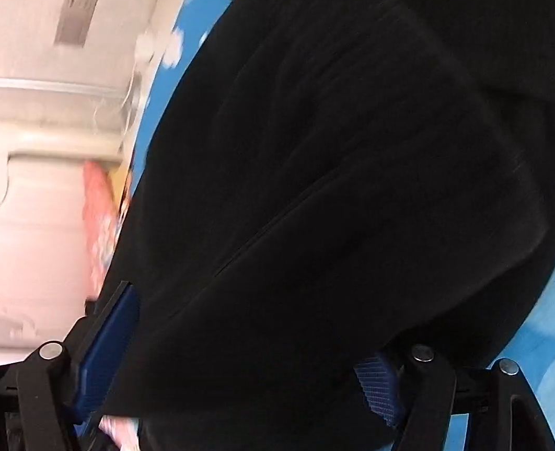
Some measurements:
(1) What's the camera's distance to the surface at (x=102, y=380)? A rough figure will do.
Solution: Approximately 7 centimetres.
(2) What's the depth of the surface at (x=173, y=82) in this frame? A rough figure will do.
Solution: The surface at (x=173, y=82) sits about 37 centimetres away.
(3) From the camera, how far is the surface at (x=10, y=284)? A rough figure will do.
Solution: It's roughly 111 centimetres from the lens.
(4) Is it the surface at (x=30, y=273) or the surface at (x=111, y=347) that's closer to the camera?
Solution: The surface at (x=111, y=347), it seems.
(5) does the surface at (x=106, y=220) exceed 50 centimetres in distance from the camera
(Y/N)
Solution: Y
